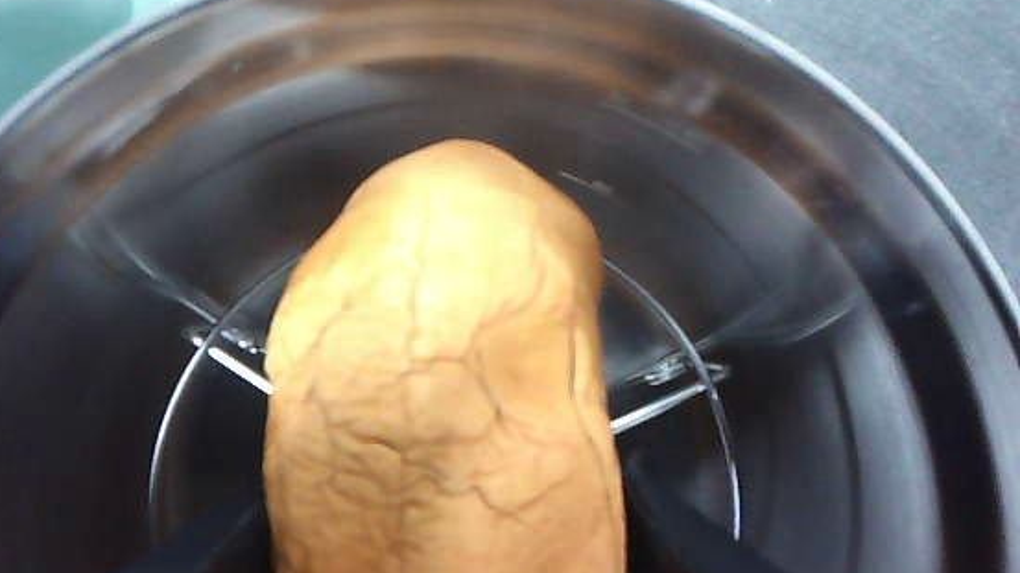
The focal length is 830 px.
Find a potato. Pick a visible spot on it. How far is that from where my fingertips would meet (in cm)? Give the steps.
Where the fingertips would meet: pixel (451, 493), depth ≈ 12.3 cm
Potato: pixel (439, 443), depth ≈ 10.1 cm
Forward = object depth - fingertip depth = 10.1 - 12.3 = -2.2 cm
Right of the fingertips ≈ -0.2 cm
Down from the fingertips ≈ -1.1 cm
Distance = √(forward² + right² + down²) = √((-2.2)² + (-0.2)² + (-1.1)²) = 2.5 cm
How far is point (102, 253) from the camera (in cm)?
11.9
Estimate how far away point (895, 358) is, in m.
0.109
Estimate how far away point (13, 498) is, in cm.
12.1
